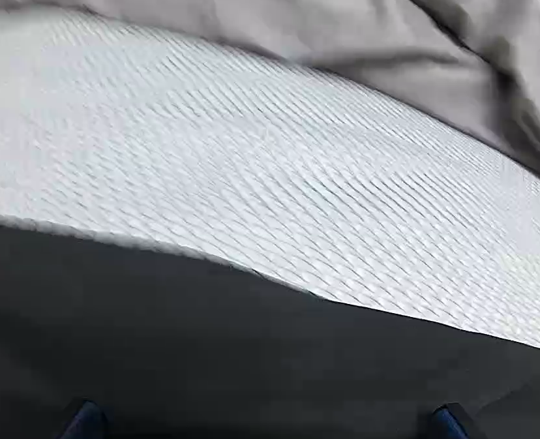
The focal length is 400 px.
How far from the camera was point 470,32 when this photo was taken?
39.7cm

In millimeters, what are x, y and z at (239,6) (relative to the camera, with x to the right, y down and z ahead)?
(-33, -246, 413)

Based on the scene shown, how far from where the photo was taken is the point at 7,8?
1.353 ft

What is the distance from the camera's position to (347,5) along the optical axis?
0.410 meters

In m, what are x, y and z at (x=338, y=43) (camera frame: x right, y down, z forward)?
(0.074, -0.196, 0.408)

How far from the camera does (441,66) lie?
0.406 m

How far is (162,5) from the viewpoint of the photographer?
41.2 centimetres

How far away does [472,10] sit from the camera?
0.387 m

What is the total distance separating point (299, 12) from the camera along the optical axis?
411 millimetres

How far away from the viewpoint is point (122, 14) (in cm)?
41.0

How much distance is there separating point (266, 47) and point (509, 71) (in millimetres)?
271

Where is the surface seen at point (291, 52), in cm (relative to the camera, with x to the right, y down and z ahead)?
(2.3, -18.0, 40.4)

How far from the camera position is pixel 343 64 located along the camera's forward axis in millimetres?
410
